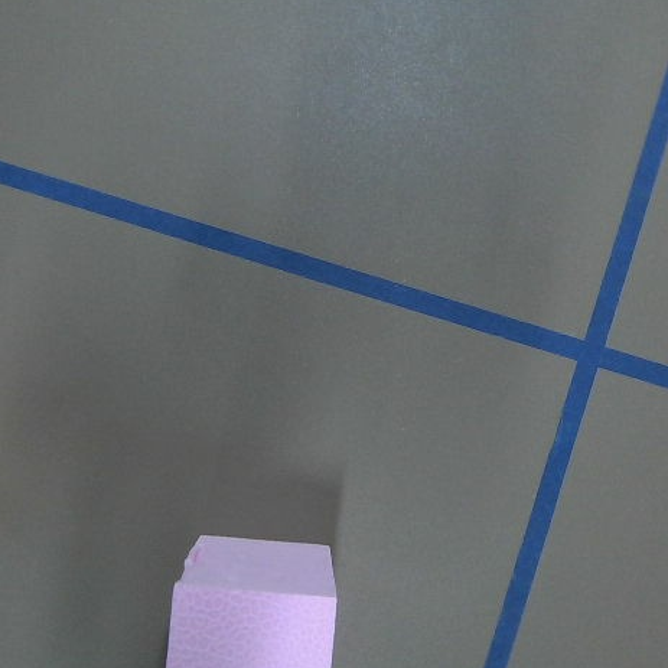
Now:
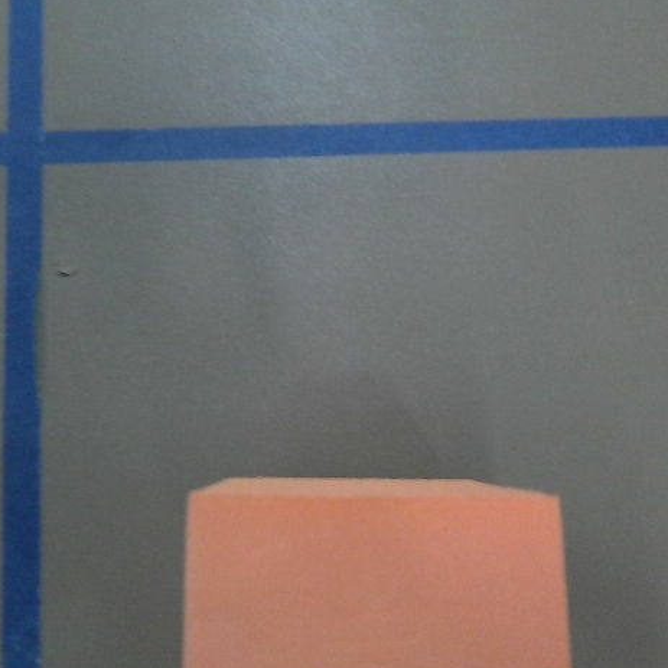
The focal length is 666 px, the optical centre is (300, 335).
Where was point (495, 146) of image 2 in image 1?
[46, 193]
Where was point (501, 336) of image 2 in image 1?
out of view
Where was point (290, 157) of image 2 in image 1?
out of view
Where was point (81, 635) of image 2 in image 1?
out of view
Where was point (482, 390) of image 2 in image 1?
out of view
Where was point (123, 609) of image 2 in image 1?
out of view
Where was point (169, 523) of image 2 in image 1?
out of view
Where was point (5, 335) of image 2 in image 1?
out of view
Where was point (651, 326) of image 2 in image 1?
[92, 339]
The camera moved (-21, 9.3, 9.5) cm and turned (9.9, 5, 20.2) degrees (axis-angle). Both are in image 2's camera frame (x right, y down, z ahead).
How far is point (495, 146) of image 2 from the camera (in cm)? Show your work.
In image 1: (46, 193)
Lens distortion: small
Without the rotation = (46, 193) rotated by (-9.9, -5, -20.2) degrees = (-34, 414)
Shift in x = -34 - 495 = -529 px
Pixels from centre = -34 - 300 = -334 px
Depth = (focal length * move right - pixels from centre * move ahead) / shift = (666 * (-21) - (-334) * 9.5) / (-529) = (-13986 - (-3173)) / (-529) = -10813 / (-529) = 20.4 cm
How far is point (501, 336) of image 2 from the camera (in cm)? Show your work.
In image 1: out of view, so can't triangulate
Depth by eye ≈ 19.2 cm
